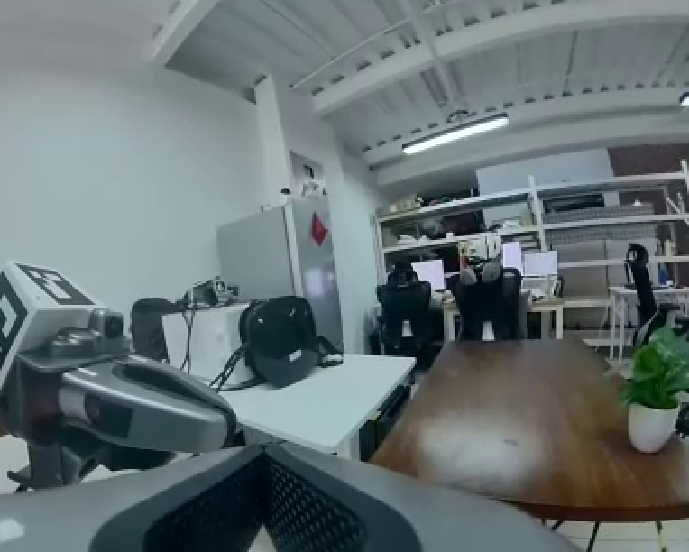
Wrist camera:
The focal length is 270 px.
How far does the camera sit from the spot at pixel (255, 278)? About 1422 mm.
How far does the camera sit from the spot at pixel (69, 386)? About 102 mm.
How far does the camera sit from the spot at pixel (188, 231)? About 1426 mm.
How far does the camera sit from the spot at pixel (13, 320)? About 94 mm.
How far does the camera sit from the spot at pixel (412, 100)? About 2869 mm.
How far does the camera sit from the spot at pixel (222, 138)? About 1772 mm.
